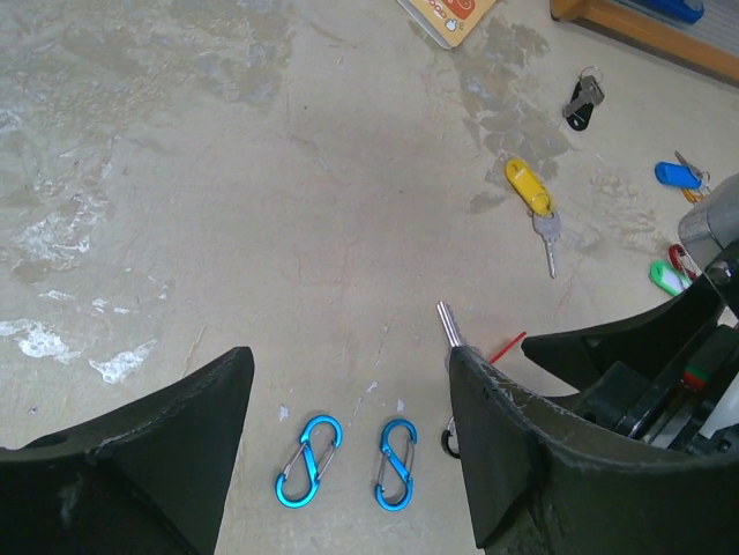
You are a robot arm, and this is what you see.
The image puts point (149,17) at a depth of 25.7 cm.
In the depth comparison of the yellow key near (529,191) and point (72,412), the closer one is point (72,412).
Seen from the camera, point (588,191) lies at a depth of 35.8 cm.
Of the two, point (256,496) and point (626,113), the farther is point (626,113).
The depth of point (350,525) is 25.5 cm.
